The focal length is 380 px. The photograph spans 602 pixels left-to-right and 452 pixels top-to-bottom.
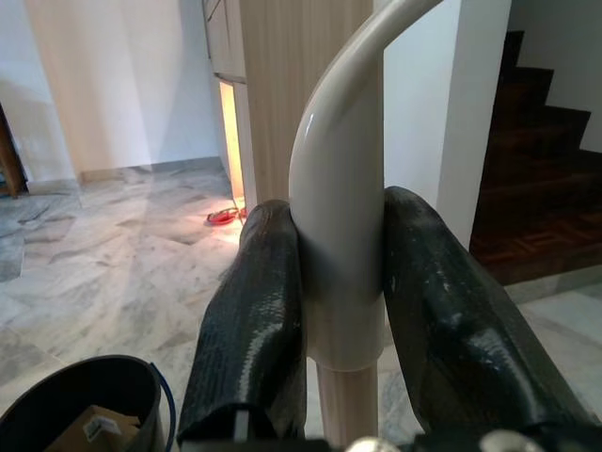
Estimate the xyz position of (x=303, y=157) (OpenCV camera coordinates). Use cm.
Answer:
(0.0, -1.2, 7.5)

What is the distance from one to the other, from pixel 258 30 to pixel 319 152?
1188 millimetres

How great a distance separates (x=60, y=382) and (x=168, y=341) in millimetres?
419

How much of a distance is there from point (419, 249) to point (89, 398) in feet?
3.13

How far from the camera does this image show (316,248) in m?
0.08

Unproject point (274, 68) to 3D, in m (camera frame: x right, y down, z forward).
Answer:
(-0.082, -0.466, 1.167)

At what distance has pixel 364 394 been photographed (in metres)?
0.11

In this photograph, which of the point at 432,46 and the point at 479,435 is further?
the point at 432,46

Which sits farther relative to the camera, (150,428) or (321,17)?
(321,17)

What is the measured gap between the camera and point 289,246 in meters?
0.07

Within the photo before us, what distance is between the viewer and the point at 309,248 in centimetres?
8.1

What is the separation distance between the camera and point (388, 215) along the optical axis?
8.3cm

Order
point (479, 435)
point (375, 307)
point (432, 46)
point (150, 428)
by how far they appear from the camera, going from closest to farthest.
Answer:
point (479, 435), point (375, 307), point (150, 428), point (432, 46)

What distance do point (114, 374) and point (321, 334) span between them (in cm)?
87.4

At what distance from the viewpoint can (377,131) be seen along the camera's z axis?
0.07 metres

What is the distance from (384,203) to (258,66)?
3.859 feet

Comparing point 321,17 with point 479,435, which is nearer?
point 479,435

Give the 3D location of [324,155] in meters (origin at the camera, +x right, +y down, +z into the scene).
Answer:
(0.005, -0.012, 0.073)

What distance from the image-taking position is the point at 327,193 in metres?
0.07

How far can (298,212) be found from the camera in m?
0.08

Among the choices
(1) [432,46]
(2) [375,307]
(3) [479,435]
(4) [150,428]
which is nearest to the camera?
(3) [479,435]

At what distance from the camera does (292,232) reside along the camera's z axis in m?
0.08

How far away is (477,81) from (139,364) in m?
0.99
